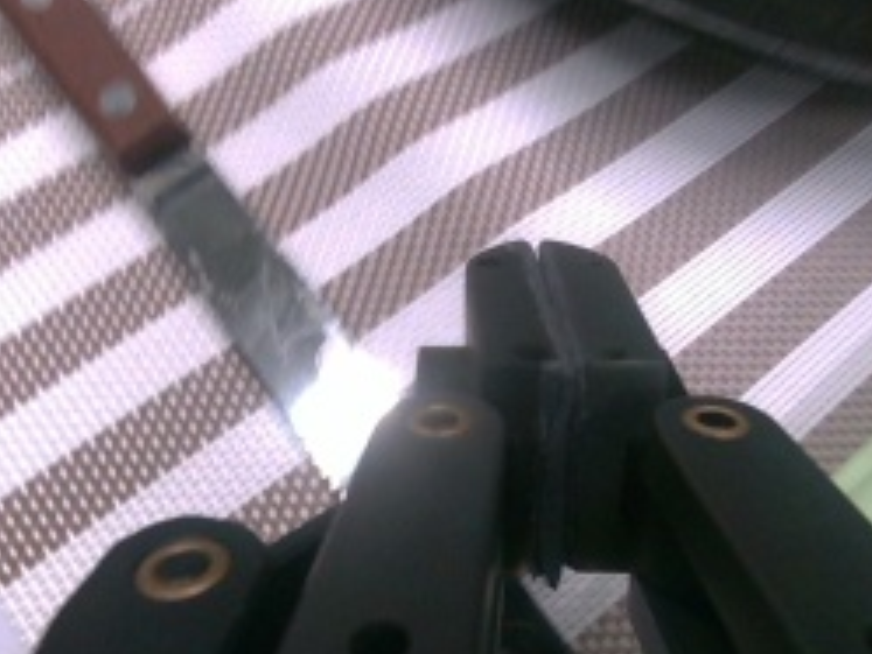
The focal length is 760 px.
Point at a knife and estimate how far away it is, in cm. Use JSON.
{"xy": [330, 389], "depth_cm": 11.6}
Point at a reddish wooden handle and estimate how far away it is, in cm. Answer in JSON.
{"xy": [134, 113], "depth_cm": 12.5}
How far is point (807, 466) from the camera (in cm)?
7.2
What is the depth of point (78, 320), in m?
0.118
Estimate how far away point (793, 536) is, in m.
0.063
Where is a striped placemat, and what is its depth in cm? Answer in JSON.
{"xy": [439, 110], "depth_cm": 13.3}
